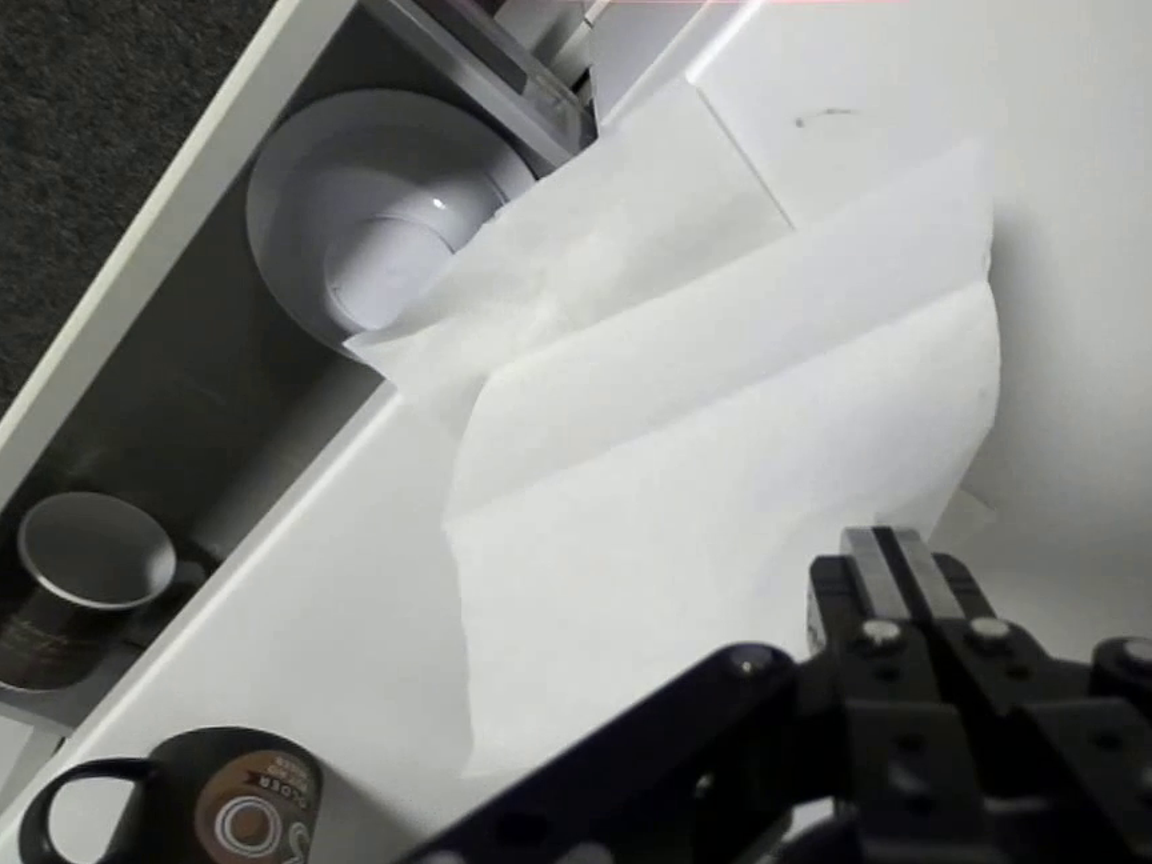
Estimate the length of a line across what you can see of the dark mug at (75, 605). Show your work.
Real span ≈ 8.1 cm
Opposite edges: (12, 544), (113, 642)
Span in pixels = sqrt((113 - 12)^2 + (642 - 544)^2) = 141 px
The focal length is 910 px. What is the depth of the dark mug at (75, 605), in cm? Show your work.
Depth = focal length * real span / span in pixels = 910 * 8.1 / 141 = 52.3 cm
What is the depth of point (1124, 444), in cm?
41.7
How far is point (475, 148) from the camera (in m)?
0.481
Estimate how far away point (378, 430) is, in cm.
36.1
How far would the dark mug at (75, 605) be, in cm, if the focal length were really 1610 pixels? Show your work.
Depth = focal length * real span / span in pixels = 1610 * 8.1 / 141 = 92.5 cm
